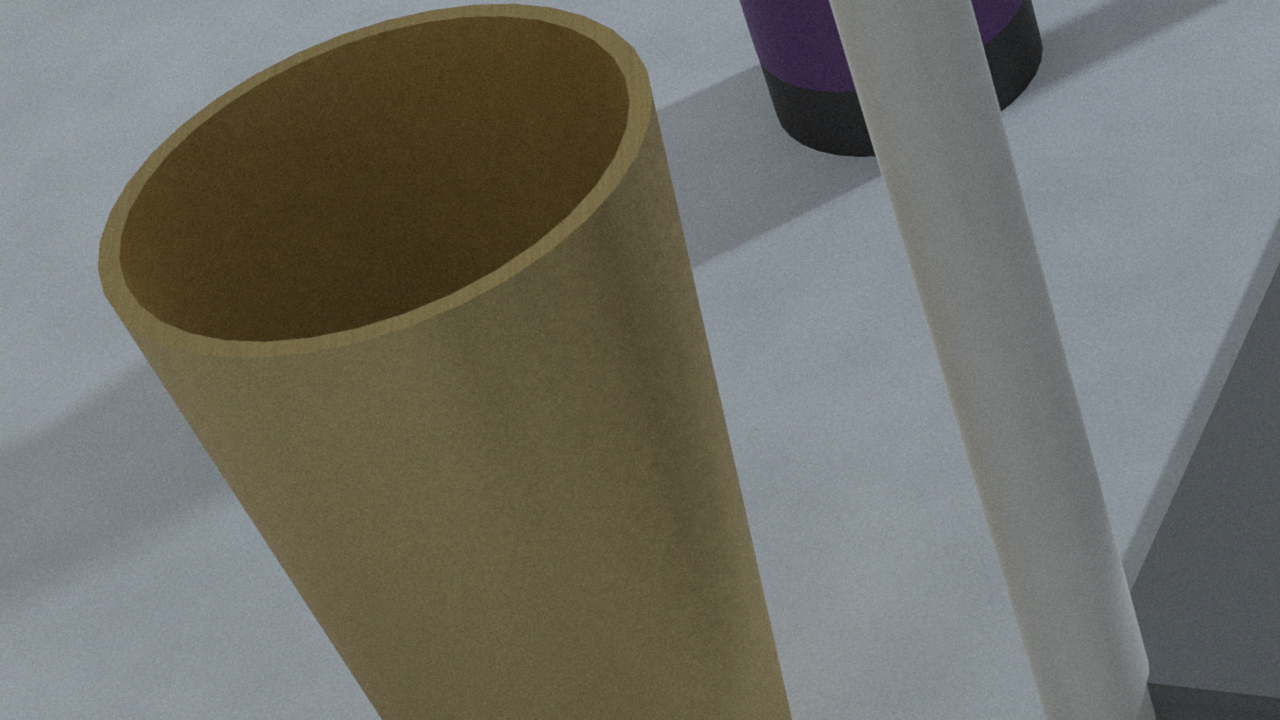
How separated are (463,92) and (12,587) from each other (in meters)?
0.165

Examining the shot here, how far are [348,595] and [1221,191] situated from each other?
7.82 inches

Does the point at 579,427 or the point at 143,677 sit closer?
the point at 579,427

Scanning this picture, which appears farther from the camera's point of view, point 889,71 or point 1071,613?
point 1071,613

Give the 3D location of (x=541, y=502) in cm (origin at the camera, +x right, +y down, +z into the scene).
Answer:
(-1.2, 1.8, 38.6)

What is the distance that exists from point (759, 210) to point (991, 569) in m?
0.117

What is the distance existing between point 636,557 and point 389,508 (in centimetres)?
3.6

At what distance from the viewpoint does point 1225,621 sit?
1.396 ft

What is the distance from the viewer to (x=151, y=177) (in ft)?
1.341

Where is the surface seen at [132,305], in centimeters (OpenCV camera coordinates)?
(-6.4, -0.7, 38.4)

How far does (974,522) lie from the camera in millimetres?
479

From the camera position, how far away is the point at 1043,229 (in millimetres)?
535

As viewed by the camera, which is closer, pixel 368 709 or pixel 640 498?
pixel 640 498

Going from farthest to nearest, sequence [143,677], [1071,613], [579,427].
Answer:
[143,677] > [1071,613] > [579,427]

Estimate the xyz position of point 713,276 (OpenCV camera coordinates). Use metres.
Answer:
(0.013, -0.015, 0.553)

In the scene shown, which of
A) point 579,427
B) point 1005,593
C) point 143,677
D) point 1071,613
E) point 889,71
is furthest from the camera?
point 143,677

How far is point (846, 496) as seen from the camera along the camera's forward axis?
494 millimetres

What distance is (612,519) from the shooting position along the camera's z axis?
39.3 centimetres

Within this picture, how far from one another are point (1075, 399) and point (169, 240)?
12.3 centimetres

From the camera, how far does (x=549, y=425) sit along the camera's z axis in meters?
0.379

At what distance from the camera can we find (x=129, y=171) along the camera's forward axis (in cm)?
64.6

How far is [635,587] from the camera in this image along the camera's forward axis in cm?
40.2

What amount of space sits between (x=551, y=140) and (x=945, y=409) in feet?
0.358
